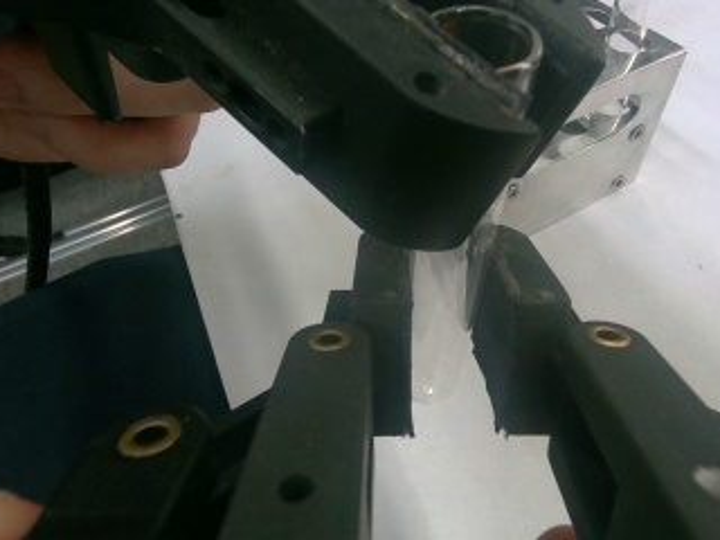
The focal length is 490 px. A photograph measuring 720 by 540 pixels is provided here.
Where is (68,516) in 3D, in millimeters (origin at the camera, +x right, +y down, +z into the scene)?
(-29, 25, 51)

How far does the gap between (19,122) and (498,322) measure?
135mm

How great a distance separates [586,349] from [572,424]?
0.01 meters

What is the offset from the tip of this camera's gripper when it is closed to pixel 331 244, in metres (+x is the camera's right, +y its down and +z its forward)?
(-0.033, -0.022, 0.138)

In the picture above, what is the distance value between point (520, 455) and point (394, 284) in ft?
0.41

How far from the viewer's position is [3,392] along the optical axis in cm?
26.6

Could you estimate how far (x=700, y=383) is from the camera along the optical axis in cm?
17.8

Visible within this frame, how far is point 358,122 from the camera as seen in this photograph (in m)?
0.06

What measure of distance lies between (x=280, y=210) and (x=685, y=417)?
235 mm

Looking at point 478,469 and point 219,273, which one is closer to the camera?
point 478,469

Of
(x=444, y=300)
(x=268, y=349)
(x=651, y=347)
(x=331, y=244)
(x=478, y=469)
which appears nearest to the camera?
(x=651, y=347)

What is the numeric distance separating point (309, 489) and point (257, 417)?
2.4cm

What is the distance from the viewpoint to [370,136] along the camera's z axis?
64mm

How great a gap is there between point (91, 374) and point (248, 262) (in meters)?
0.10

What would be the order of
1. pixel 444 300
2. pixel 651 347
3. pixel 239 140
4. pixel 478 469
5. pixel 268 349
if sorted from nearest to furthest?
1. pixel 651 347
2. pixel 444 300
3. pixel 478 469
4. pixel 268 349
5. pixel 239 140

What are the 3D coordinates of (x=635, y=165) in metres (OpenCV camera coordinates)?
(0.138, -0.052, 0.232)

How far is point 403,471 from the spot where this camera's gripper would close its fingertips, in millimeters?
95

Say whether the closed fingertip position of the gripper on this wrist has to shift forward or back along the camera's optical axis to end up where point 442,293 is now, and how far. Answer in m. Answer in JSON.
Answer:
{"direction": "back", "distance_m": 0.022}

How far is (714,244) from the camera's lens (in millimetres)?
213

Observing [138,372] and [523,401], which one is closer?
[523,401]

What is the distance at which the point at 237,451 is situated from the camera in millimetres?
70

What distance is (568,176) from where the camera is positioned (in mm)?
212

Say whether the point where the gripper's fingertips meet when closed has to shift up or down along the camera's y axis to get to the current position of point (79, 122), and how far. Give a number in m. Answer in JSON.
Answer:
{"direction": "up", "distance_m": 0.047}

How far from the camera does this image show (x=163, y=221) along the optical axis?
3.971 ft

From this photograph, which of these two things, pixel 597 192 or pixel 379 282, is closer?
pixel 379 282

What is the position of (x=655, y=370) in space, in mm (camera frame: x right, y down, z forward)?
(41, 14, 63)

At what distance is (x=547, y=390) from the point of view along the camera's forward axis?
0.08 meters
